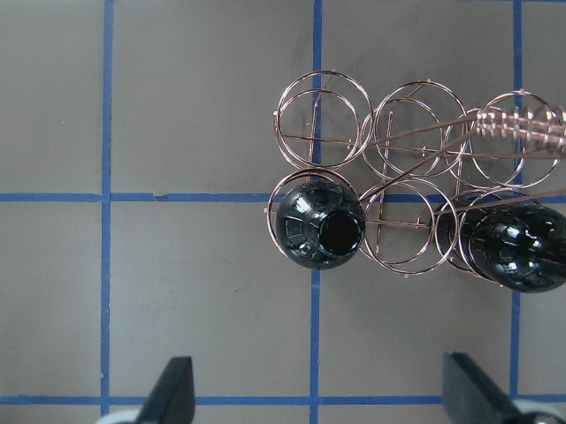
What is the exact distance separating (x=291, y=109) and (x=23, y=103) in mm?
308

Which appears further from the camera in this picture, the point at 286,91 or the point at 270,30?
the point at 270,30

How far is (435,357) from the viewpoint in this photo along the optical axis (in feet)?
1.57

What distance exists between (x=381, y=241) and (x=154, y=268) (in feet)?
0.87

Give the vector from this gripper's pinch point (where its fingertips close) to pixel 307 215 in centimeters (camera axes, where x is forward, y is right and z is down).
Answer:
(13.0, 0.3, -5.5)

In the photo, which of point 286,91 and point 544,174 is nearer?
point 286,91

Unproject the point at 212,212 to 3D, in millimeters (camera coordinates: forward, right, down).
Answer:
(472, -87, 3)

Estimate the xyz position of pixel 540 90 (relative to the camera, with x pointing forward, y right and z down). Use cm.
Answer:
(47.6, 29.5, -14.0)

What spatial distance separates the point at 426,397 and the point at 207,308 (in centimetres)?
27.8

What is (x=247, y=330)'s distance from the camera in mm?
475

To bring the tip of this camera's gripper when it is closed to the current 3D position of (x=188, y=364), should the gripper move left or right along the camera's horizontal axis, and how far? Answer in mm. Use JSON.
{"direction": "left", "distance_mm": 45}

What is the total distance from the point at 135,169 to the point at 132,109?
0.223 ft

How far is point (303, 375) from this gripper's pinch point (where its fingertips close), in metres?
0.34

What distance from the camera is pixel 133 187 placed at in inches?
18.51

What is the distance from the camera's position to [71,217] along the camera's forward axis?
0.47m

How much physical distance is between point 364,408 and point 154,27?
50.5 cm

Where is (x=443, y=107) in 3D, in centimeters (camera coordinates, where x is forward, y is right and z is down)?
(47.4, 18.0, -11.9)

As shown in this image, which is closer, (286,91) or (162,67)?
(286,91)

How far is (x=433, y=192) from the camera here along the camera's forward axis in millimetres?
475

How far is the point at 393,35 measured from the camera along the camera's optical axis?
0.47 meters

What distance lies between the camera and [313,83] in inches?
18.61

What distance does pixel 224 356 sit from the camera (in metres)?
0.47

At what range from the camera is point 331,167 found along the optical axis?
43.0 centimetres

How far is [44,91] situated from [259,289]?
0.34 meters

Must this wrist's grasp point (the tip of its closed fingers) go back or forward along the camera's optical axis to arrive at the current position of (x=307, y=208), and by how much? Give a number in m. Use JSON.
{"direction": "forward", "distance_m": 0.144}
